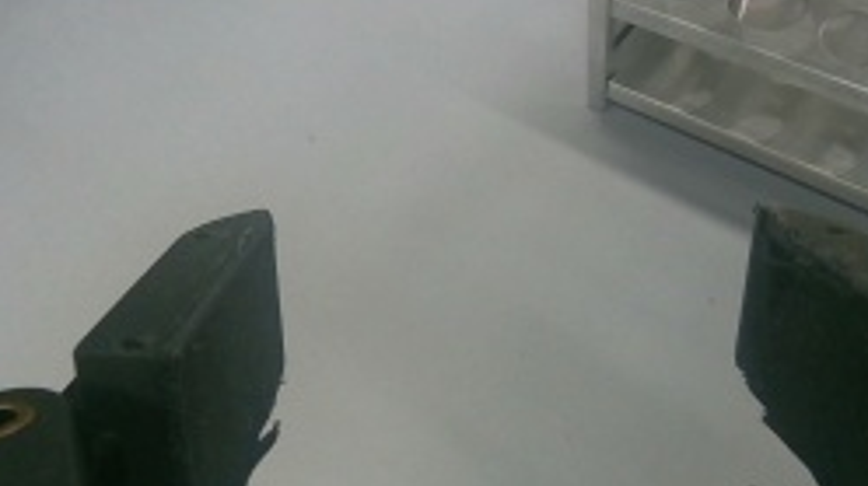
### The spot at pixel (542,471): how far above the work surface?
Approximately 0.000 m.

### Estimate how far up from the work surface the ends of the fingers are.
Approximately 0.073 m.

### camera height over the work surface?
Approximately 0.173 m.

